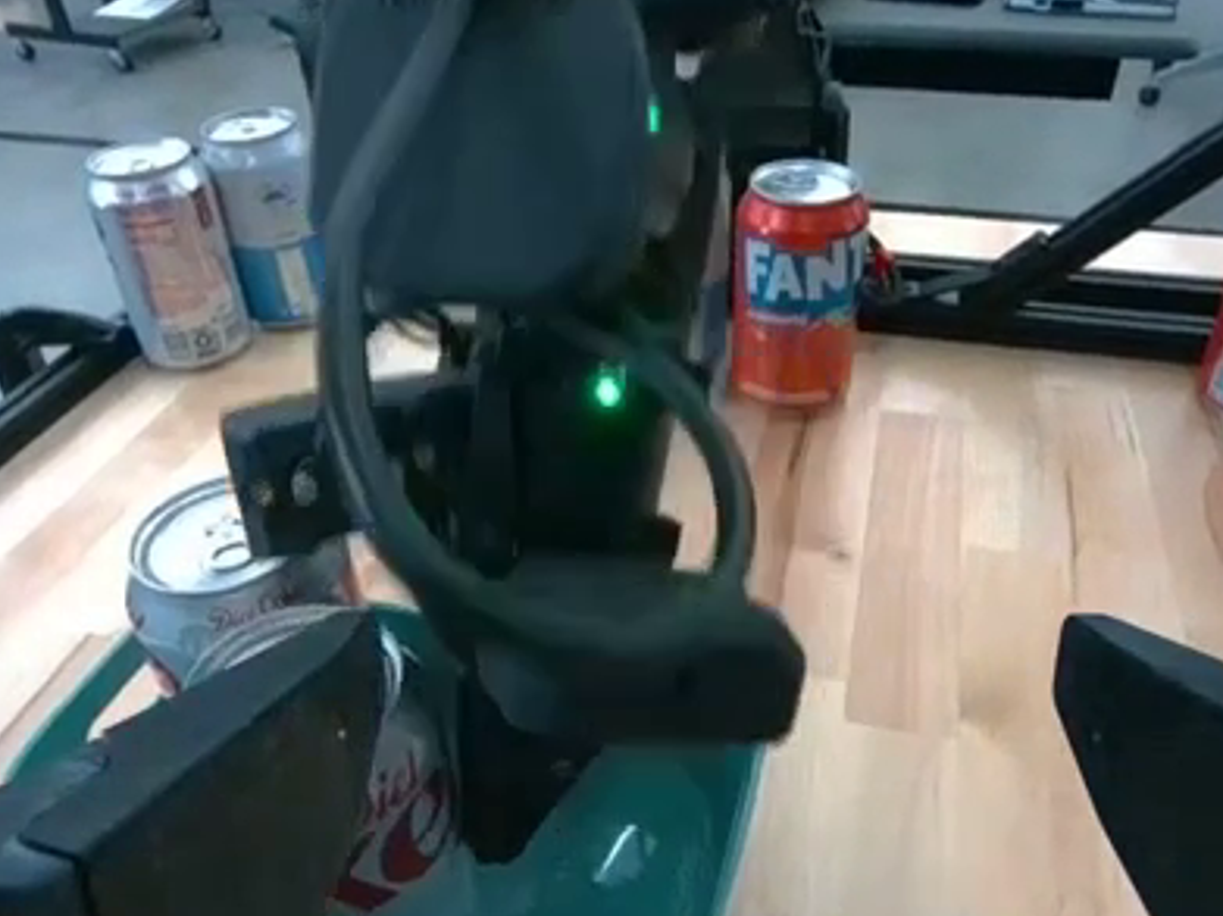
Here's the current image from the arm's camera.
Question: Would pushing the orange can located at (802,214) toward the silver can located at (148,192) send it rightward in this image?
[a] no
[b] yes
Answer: a

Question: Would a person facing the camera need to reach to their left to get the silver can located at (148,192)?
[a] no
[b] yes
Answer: a

